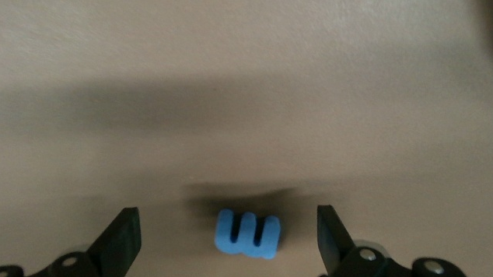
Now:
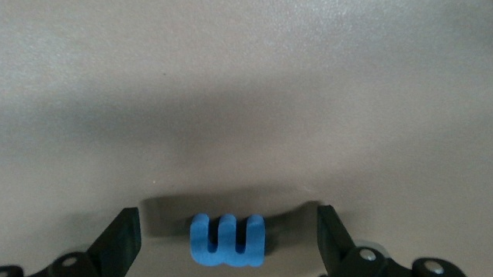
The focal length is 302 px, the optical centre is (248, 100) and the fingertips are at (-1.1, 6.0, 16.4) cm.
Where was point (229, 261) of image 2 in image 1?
[246, 252]
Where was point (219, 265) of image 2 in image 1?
[238, 254]
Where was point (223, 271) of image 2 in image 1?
[241, 259]
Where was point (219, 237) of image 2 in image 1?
[241, 230]
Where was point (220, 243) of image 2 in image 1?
[240, 235]
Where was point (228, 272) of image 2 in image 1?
[244, 261]
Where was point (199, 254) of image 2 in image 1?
[222, 243]
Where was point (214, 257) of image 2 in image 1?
[234, 246]
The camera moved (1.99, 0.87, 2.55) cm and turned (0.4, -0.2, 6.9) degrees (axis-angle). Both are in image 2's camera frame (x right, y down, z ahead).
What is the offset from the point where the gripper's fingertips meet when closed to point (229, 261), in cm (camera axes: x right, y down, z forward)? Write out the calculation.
Match in image 1: (246, 252)
Lens distortion: small
Corrected for the turn = (246, 252) rotated by (-0.4, 0.2, -6.9) degrees = (266, 254)
Disparity in x = 266 - 229 = 37 px
Pixels from centre = 266 - 248 = 18 px
Depth = (focal length · move right - pixels from centre · move ahead) / disparity = (302 · 1.99 - 18 · 2.55) / 37 = (600.98 - 45.9) / 37 = 555.08 / 37 = 15.0 cm
Right of the camera = (x - centre x) · depth / focal length = (229 - 248) · 15.0 / 302 = -0.9 cm
Down from the camera = (y - centre y) · depth / focal length = (261 - 100) · 15.0 / 302 = 8.0 cm
Offset = (right, down, depth) - fingertips = (-0.9, 8.0, 15.0) - (-1.1, 6.0, 16.4) = (0.2, 2.0, -1.4) cm
Between the fingers? no
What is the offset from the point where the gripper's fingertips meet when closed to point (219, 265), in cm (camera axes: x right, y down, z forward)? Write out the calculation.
Match in image 1: (238, 254)
Lens distortion: small
Corrected for the turn = (238, 254) rotated by (-0.4, 0.2, -6.9) degrees = (258, 257)
Disparity in x = 258 - 219 = 39 px
Pixels from centre = 258 - 248 = 10 px
Depth = (focal length · move right - pixels from centre · move ahead) / disparity = (302 · 1.99 - 10 · 2.55) / 39 = (600.98 - 25.5) / 39 = 575.48 / 39 = 14.8 cm
Right of the camera = (x - centre x) · depth / focal length = (219 - 248) · 14.8 / 302 = -1.4 cm
Down from the camera = (y - centre y) · depth / focal length = (265 - 100) · 14.8 / 302 = 8.1 cm
Offset = (right, down, depth) - fingertips = (-1.4, 8.1, 14.8) - (-1.1, 6.0, 16.4) = (-0.3, 2.1, -1.6) cm
Between the fingers? no
